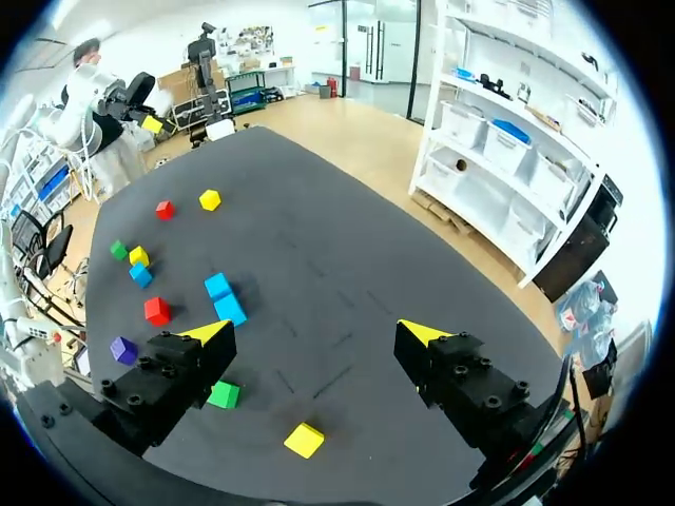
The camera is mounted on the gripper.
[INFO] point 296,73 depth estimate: 3.4 m.
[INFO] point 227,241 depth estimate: 0.4 m.
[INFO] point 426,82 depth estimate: 2.3 m.
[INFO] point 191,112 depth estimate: 2.7 m.
